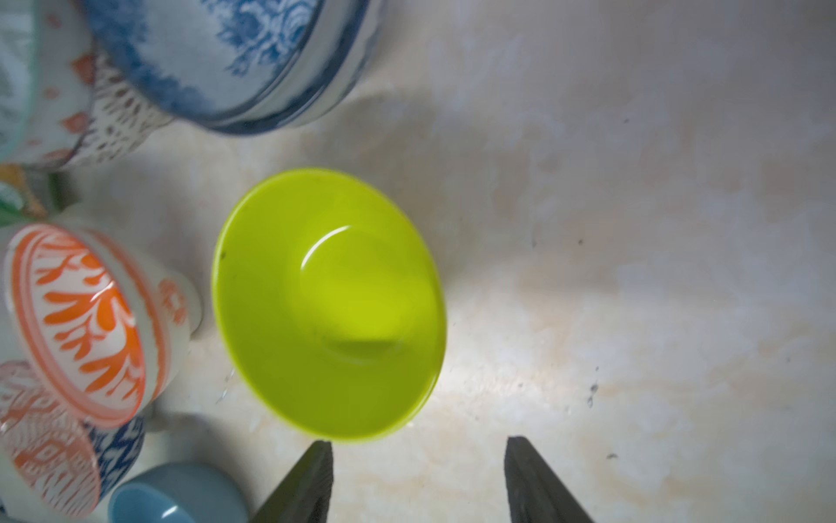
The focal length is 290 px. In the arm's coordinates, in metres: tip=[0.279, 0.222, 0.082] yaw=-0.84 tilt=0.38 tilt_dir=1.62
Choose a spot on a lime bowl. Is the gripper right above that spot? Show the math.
Lime bowl: pixel (329, 297)
Going straight down, the gripper lands at: (434, 391)
Offset right in the image: about -0.069 m
Offset up in the image: about 0.020 m
Image right, in the arm's axes = (cos(yaw), sin(yaw)) = (cos(-0.84), sin(-0.84)) = (0.667, -0.745)
Image up, in the arm's axes = (-sin(yaw), cos(yaw)) = (0.745, 0.667)
Move = offset right * image right + offset up * image up = -0.069 * (0.667, -0.745) + 0.020 * (0.745, 0.667) = (-0.031, 0.065) m
Target = tip + move = (0.279, 0.222) + (-0.031, 0.065) = (0.248, 0.287) m
Length of the move = sqrt((-0.031)^2 + 0.065^2) = 0.072 m
Lined up (within 0.02 m)? 0.072 >= 0.02, so no
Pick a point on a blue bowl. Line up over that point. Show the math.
Blue bowl: pixel (181, 493)
Going straight down, the gripper lands at: (434, 391)
Offset right in the image: about -0.179 m
Offset up in the image: about -0.116 m
Image right, in the arm's axes = (cos(yaw), sin(yaw)) = (cos(-0.84), sin(-0.84)) = (0.667, -0.745)
Image up, in the arm's axes = (-sin(yaw), cos(yaw)) = (0.745, 0.667)
Move = offset right * image right + offset up * image up = -0.179 * (0.667, -0.745) + (-0.116) * (0.745, 0.667) = (-0.206, 0.056) m
Target = tip + move = (0.279, 0.222) + (-0.206, 0.056) = (0.073, 0.278) m
Length of the move = sqrt((-0.206)^2 + 0.056^2) = 0.213 m
Lined up before moving (within 0.02 m)? 0.213 >= 0.02, so no
